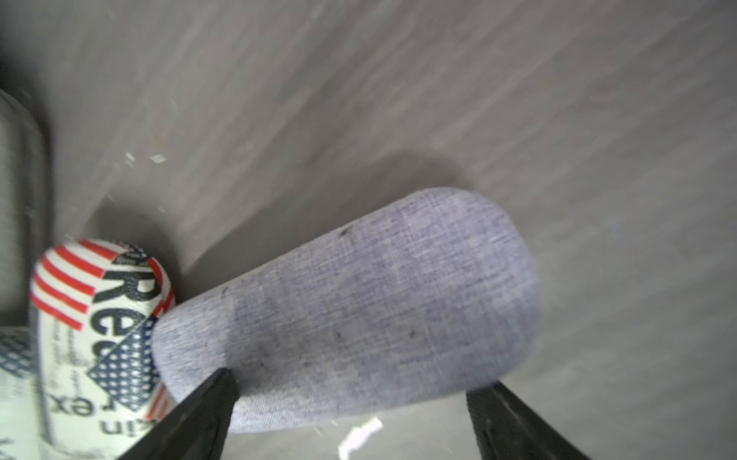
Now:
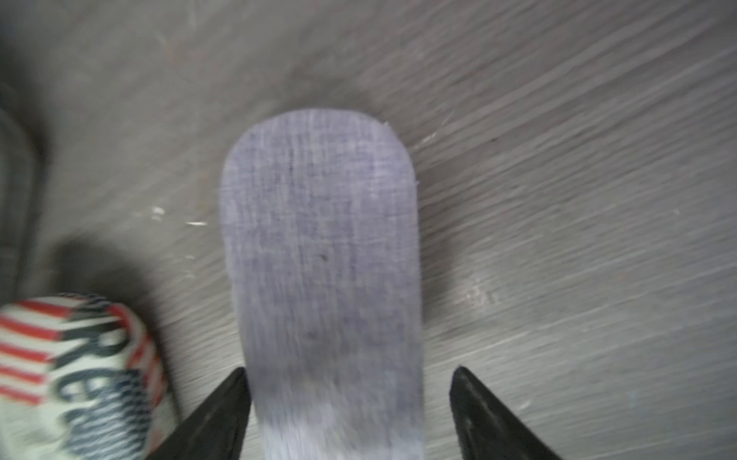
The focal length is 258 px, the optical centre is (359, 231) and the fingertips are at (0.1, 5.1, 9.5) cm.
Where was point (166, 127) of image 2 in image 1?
[124, 82]
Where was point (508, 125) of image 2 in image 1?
out of view
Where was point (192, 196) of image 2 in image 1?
[152, 136]
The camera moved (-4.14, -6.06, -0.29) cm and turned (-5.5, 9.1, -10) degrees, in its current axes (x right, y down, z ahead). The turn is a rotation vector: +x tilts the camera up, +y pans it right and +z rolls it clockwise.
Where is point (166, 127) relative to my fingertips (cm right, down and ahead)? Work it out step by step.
In image 1: (124, 82)
Lens distortion: small
Without the rotation = (124, 82) rotated by (5.5, -9.1, 10) degrees = (53, -40)
Shift in y = -40 − 127 = -167 px
Pixels from centre = -40 − 231 = -271 px
Depth = (focal length × move down − pixels from centre × move ahead) ÷ shift = (258 × (-6.06) − (-271) × (-0.29)) ÷ (-167) = (-1563.48 − 78.59) ÷ (-167) = -1642.07 ÷ (-167) = 9.8 cm
Right of the camera ≈ -7.3 cm
Down from the camera ≈ -3.7 cm
Offset = (right, down, depth) − fingertips = (-7.3, -3.7, 9.8) − (0.1, 5.1, 9.5) = (-7.4, -8.8, 0.3) cm
Between the fingers? no
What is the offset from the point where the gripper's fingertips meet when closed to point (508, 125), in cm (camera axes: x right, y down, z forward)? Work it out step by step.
In image 1: out of view, so can't triangulate
Depth ≈ 8.9 cm
Right of the camera ≈ 5.2 cm
Down from the camera ≈ -3.4 cm
Offset = (right, down, depth) − fingertips = (5.2, -3.4, 8.9) − (0.1, 5.1, 9.5) = (5.1, -8.5, -0.6) cm
Between the fingers? no
